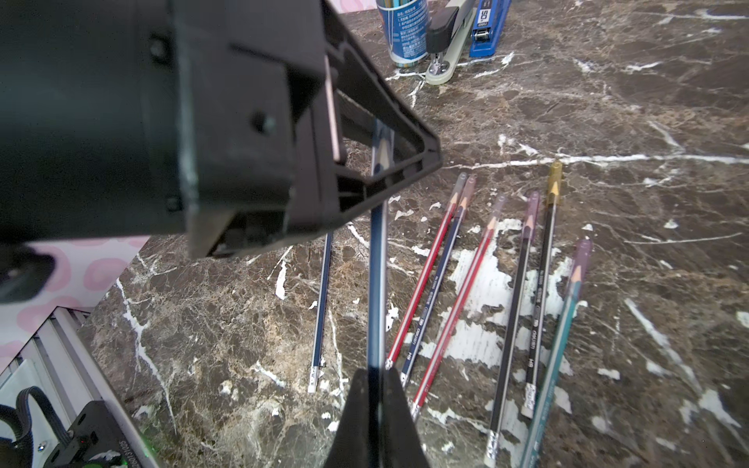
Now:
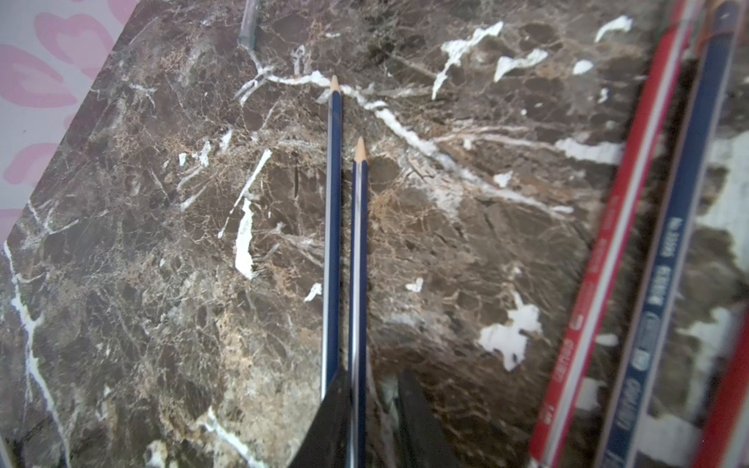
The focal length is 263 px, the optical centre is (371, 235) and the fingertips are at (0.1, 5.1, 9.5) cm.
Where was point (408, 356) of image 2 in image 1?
[350, 329]
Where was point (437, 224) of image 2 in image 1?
[368, 276]
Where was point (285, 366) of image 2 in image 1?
[297, 338]
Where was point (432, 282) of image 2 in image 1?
[362, 299]
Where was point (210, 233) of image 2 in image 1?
[263, 277]
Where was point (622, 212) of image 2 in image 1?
[426, 275]
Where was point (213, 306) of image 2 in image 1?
[262, 313]
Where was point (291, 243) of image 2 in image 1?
[304, 283]
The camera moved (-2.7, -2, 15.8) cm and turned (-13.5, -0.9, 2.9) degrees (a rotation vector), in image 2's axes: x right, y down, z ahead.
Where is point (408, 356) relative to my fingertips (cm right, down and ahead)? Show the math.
Same point in image 1: (350, 329)
Lens distortion: small
Corrected for the turn = (350, 329) rotated by (13.5, 0.9, -2.9) degrees = (358, 264)
Shift in y = 264 - 356 = -92 px
Pixels from centre = 264 - 235 = 29 px
Depth = (focal length * move down - pixels from centre * move ahead) / shift = (263 * (-2) - 29 * 15.8) / (-92) = (-526 - 458.2) / (-92) = -984.2 / (-92) = 10.7 cm
Right of the camera ~ 1.5 cm
Down from the camera ~ 4.6 cm
From the fingertips = (right, down, depth) - fingertips = (1.5, 4.6, 10.7) - (0.1, 5.1, 9.5) = (1.4, -0.5, 1.2) cm
Between the fingers? maybe
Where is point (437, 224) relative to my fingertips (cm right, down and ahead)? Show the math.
Same point in image 1: (368, 276)
Lens distortion: small
Corrected for the turn = (368, 276) rotated by (13.5, 0.9, -2.9) degrees = (373, 214)
Shift in x = 373 - 437 = -64 px
Pixels from centre = 373 - 371 = 2 px
Depth = (focal length * move right - pixels from centre * move ahead) / shift = (263 * (-2.7) - 2 * 15.8) / (-64) = (-710.1 - 31.6) / (-64) = -741.7 / (-64) = 11.6 cm
Right of the camera = (x - centre x) * depth / focal length = (437 - 371) * 11.6 / 263 = 2.9 cm
Down from the camera = (y - centre y) * depth / focal length = (224 - 235) * 11.6 / 263 = -0.5 cm
From the fingertips = (right, down, depth) - fingertips = (2.9, -0.5, 11.6) - (0.1, 5.1, 9.5) = (2.8, -5.6, 2.1) cm
Between the fingers? no
